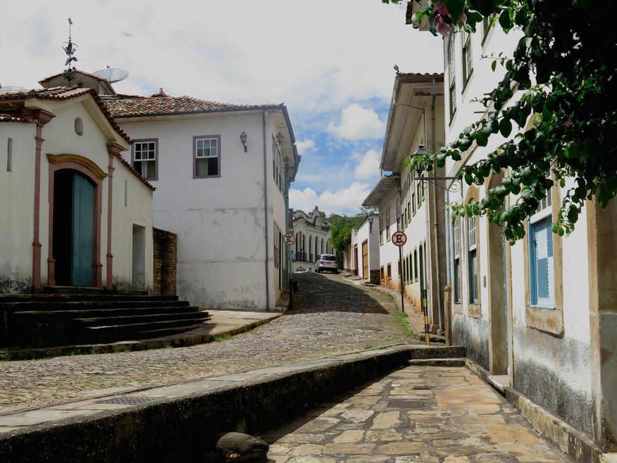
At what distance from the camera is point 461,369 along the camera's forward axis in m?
10.1

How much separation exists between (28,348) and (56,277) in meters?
4.05

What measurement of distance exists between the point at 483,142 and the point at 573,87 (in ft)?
1.54

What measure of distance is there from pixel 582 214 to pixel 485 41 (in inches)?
190

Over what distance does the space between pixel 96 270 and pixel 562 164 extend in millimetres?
12980

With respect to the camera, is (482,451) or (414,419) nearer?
(482,451)

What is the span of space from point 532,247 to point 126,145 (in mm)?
12466

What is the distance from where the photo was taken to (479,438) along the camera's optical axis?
5.30 metres

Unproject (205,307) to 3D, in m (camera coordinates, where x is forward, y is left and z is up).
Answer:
(21.38, 3.29, -2.42)

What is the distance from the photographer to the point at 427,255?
1641cm

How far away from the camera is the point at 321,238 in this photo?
7062cm

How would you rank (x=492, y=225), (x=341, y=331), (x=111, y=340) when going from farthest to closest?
(x=341, y=331) → (x=111, y=340) → (x=492, y=225)

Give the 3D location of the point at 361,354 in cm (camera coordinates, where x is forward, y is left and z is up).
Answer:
(972, -78, -179)

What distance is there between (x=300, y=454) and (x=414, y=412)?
6.11 ft

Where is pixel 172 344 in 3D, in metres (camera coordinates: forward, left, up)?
(12.07, 2.47, -2.05)

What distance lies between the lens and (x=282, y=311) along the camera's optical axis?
68.1 feet

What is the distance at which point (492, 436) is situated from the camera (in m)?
5.37

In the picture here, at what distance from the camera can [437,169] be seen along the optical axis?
14367mm

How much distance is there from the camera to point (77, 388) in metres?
6.47

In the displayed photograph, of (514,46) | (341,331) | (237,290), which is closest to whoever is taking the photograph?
(514,46)

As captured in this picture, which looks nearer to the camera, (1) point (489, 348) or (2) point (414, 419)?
(2) point (414, 419)

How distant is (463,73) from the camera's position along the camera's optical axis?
10.6m

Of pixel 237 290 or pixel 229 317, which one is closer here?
pixel 229 317
